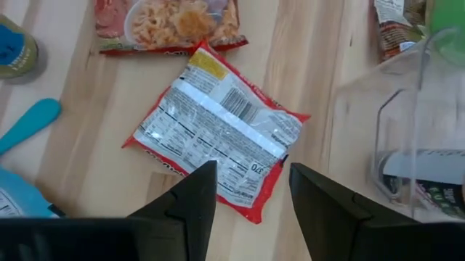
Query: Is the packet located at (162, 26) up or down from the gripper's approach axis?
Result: Up
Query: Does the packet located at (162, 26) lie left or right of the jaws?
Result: Left
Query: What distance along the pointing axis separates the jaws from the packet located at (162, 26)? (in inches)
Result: Roughly 4.7 in
